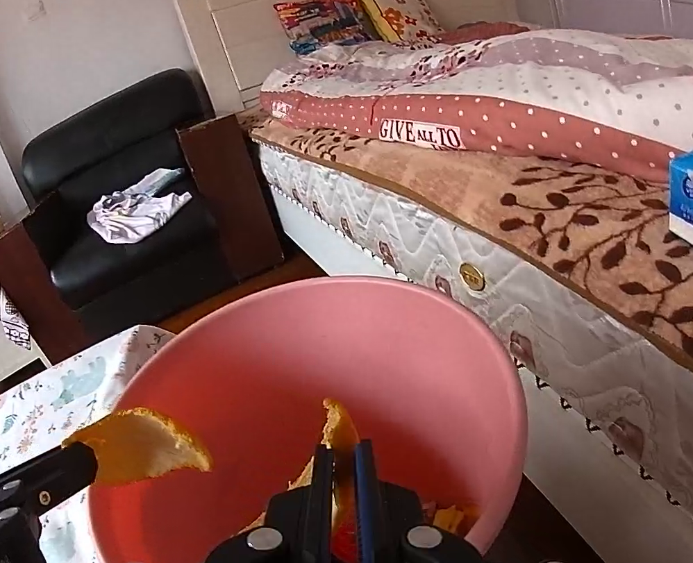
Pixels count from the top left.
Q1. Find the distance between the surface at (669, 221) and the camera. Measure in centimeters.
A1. The surface at (669, 221) has a depth from the camera of 28.1 cm.

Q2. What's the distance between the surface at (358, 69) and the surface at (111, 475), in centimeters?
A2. A string stretched from the surface at (358, 69) to the surface at (111, 475) would measure 106.2 cm.

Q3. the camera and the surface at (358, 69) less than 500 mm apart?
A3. nope

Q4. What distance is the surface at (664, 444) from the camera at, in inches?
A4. The camera sees the surface at (664, 444) at a depth of 10.7 in.

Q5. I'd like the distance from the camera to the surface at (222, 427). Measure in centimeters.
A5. The surface at (222, 427) lies at roughly 27.9 cm from the camera.

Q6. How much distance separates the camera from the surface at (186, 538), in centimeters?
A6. From the viewpoint of this photo, the surface at (186, 538) is 21.3 cm away.

